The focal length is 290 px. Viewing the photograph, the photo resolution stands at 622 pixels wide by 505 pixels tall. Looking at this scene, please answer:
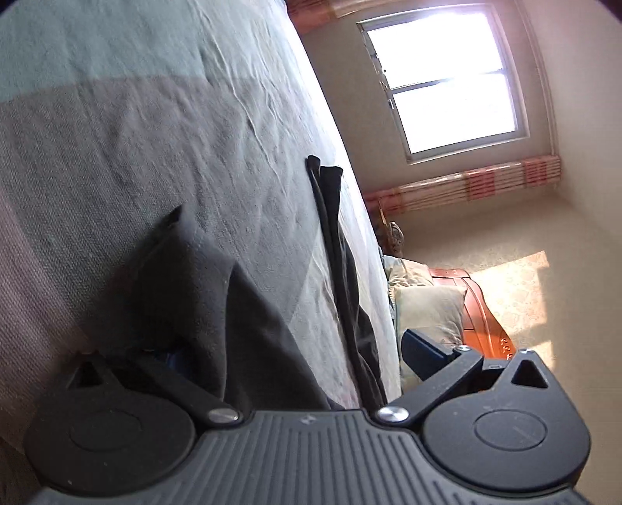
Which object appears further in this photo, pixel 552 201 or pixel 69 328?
pixel 552 201

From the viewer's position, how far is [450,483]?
3.5 cm

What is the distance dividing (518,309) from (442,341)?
2.898 feet

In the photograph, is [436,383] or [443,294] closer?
[436,383]

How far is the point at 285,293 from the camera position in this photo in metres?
0.276

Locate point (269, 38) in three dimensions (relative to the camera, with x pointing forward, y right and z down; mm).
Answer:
(465, -80, -465)

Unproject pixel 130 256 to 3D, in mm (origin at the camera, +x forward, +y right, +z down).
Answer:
(122, -86, -3)

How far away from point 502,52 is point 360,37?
4.754ft

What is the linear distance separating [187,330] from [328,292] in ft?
1.040

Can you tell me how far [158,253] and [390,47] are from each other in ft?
9.219

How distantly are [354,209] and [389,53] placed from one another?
209.5 centimetres

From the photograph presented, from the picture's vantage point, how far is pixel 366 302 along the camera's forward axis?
0.719m

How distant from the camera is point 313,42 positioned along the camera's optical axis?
1929 mm

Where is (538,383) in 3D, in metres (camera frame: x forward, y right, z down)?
(0.063, 0.072, 0.038)

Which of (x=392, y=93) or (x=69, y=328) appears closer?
(x=69, y=328)

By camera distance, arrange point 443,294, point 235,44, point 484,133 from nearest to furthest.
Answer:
point 235,44 < point 443,294 < point 484,133

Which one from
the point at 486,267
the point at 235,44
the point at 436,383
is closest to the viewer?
the point at 436,383

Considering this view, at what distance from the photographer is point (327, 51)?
197.0cm

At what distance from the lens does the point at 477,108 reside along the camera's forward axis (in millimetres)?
2152

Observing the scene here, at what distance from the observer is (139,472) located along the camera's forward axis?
35mm

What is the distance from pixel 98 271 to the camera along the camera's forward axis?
0.337 feet

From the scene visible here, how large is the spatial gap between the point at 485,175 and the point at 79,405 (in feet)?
9.621

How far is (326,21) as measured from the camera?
1751 mm
